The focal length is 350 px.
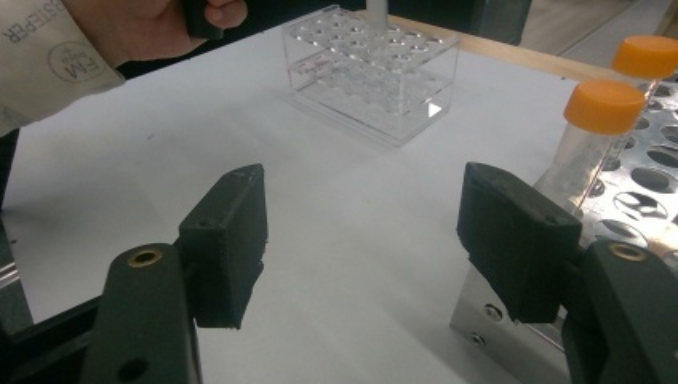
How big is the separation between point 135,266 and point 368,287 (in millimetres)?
164

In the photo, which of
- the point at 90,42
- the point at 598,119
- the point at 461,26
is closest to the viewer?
the point at 598,119

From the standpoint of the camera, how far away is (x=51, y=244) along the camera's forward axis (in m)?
0.25

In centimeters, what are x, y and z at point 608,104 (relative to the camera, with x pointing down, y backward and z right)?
(-2.8, -11.2, 8.8)

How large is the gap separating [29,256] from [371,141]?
0.28 metres

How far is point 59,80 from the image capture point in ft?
0.67

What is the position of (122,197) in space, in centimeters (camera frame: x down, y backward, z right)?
(0.5, -28.3, -17.7)

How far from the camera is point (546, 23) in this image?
89.79 inches

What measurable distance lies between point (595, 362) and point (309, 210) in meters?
0.21

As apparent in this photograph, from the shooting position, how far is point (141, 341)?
1.98 inches

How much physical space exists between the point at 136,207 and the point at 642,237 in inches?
12.33

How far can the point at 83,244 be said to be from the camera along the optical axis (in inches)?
9.82

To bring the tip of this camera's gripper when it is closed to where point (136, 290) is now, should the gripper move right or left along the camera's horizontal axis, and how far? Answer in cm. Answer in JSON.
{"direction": "left", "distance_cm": 4.4}

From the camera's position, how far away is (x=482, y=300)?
6.27 inches

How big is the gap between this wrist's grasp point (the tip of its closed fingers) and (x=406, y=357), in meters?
0.11

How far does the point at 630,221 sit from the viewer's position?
144 mm

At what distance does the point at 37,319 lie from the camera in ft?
0.69

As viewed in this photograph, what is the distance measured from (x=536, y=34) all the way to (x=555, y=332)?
8.376 feet

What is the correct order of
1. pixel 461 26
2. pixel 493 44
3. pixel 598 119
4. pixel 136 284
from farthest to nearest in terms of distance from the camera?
1. pixel 461 26
2. pixel 493 44
3. pixel 598 119
4. pixel 136 284

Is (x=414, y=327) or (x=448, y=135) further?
(x=448, y=135)

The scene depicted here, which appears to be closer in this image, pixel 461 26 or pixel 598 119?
pixel 598 119

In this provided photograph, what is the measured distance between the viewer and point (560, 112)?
13.14 inches

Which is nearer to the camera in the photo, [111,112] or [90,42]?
[90,42]

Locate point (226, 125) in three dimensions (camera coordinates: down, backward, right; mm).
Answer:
(-67, -352, -114)

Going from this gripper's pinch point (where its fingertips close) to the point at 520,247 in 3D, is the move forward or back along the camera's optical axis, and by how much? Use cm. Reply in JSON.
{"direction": "back", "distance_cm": 3.6}

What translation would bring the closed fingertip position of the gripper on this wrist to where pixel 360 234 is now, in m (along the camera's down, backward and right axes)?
(0.023, -0.131, 0.007)
